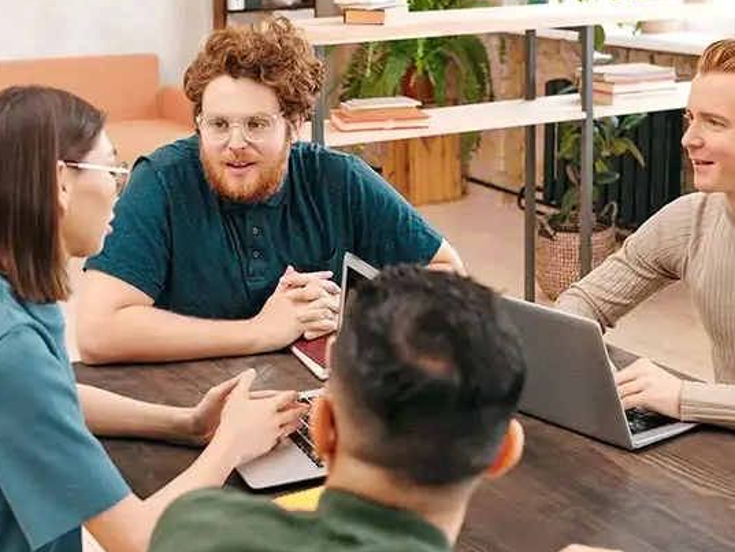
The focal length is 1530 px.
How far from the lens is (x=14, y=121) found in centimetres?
185

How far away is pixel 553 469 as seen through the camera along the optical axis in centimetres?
212

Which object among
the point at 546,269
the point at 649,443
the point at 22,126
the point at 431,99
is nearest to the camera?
the point at 22,126

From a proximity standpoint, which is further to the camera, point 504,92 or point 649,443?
point 504,92

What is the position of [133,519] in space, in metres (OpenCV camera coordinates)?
(-0.28, 0.29, 1.81)

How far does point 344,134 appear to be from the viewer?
4.98 m

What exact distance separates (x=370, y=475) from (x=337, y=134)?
3843mm

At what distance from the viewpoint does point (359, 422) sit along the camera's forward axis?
3.89 feet

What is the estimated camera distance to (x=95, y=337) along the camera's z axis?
105 inches

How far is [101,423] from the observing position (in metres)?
2.31

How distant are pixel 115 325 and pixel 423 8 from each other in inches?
186

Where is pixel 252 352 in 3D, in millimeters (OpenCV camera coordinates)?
(-203, 135, 2698)

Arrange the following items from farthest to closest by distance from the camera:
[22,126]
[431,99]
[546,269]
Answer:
[431,99], [546,269], [22,126]

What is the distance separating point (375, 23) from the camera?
5034 millimetres

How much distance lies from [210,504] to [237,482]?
0.87 m

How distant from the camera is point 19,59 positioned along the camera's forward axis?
7.26 m

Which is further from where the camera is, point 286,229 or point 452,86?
point 452,86

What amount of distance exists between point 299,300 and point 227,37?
0.52 metres

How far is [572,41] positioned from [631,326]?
1914 millimetres

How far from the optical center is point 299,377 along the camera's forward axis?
2568 mm

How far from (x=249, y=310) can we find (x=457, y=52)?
460 cm

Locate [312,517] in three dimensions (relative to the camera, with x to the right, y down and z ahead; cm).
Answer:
(-4, 18, 118)

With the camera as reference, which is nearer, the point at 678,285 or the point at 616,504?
the point at 616,504
